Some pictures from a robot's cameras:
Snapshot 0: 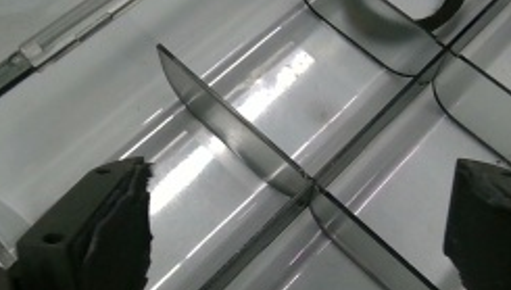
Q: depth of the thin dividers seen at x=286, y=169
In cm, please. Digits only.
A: 12.0
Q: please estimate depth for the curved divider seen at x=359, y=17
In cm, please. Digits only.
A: 15.1
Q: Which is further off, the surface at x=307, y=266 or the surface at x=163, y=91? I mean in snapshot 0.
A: surface at x=163, y=91
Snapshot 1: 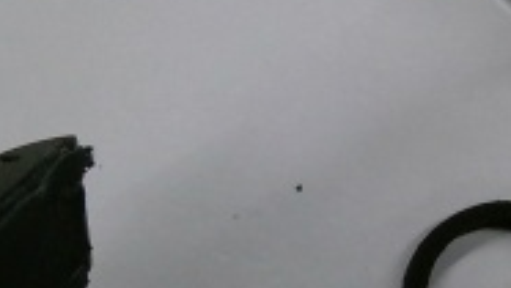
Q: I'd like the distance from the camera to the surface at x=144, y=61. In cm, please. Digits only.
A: 17.8
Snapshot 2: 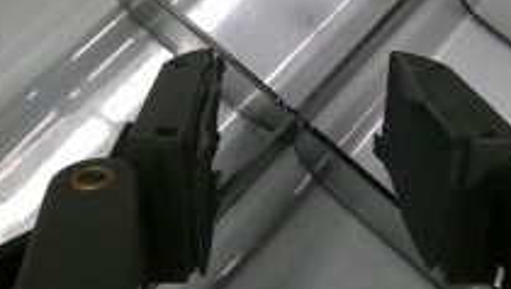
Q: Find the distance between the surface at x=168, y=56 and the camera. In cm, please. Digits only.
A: 12.6
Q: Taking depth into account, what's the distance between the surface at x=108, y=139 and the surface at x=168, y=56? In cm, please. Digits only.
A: 2.4
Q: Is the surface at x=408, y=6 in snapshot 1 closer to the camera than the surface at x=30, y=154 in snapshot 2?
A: Nope
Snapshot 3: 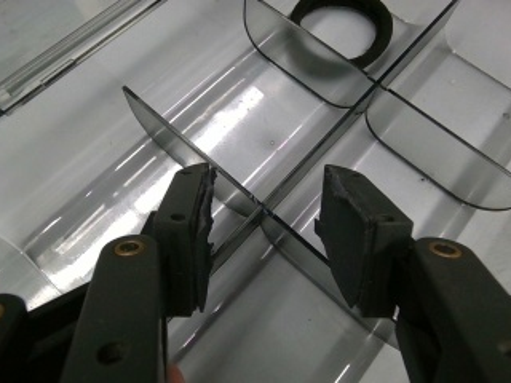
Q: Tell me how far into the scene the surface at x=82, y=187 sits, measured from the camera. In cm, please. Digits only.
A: 12.1
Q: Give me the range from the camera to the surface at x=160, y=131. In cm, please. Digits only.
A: 11.4
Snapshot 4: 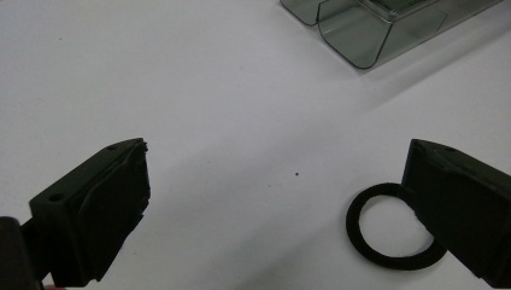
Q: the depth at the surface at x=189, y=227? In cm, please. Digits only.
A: 14.0
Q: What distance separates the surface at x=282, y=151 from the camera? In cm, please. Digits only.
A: 16.0
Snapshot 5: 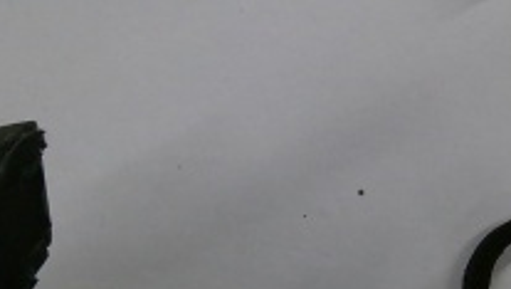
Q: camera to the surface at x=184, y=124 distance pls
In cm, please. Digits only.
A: 16.7
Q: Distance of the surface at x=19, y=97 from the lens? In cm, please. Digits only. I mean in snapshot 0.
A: 15.2
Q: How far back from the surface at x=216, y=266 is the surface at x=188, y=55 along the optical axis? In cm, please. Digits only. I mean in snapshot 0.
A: 3.1
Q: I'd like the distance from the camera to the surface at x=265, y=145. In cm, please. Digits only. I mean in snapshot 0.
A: 11.8
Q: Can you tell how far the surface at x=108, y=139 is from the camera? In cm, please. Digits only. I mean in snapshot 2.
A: 12.0
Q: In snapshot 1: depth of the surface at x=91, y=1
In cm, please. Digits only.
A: 19.3
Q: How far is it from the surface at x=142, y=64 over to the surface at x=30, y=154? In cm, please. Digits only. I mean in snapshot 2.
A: 3.2
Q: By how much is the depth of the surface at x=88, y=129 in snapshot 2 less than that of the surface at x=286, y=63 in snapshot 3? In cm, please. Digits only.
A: 2.0
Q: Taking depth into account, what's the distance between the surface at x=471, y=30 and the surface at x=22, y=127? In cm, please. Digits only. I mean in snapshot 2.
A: 11.0
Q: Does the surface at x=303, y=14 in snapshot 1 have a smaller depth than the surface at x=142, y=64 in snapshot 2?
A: Nope
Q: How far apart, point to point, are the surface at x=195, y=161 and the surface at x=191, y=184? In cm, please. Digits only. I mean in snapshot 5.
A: 0.7
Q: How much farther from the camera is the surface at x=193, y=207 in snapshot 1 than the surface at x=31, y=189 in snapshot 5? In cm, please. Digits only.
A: 7.0
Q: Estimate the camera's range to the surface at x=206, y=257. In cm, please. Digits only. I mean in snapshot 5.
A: 14.5
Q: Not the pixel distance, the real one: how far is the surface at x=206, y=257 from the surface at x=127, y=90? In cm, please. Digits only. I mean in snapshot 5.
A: 6.4
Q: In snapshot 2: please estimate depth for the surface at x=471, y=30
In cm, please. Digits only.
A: 13.0
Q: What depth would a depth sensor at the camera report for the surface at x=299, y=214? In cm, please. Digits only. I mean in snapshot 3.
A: 12.3
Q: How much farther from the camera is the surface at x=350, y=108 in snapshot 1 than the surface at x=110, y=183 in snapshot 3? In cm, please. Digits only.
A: 3.9
